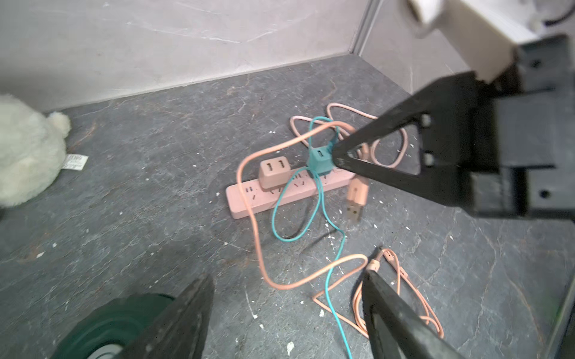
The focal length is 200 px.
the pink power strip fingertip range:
21.3 cm
